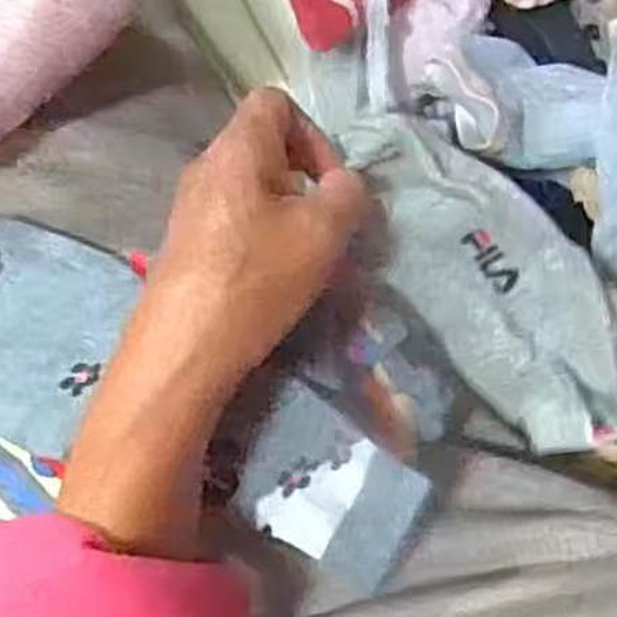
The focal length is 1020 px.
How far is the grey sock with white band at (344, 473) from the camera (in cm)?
38.5
